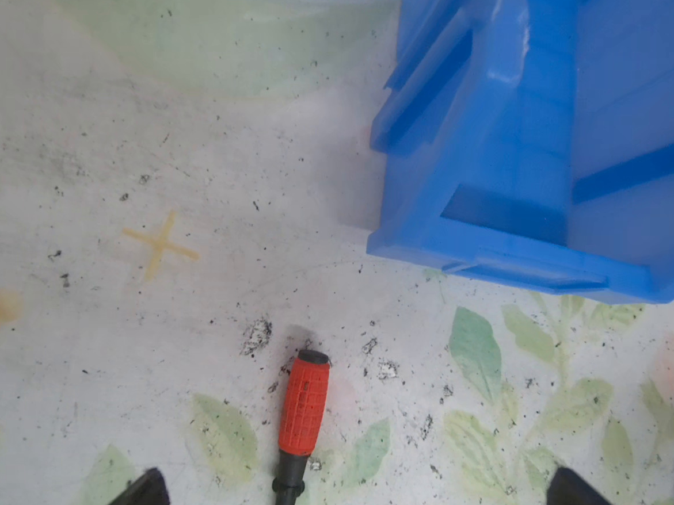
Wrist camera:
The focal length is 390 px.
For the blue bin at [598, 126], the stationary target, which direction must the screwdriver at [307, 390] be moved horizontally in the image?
Right

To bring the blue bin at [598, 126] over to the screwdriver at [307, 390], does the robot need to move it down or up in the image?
Down

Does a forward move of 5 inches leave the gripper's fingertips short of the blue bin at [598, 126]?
Yes

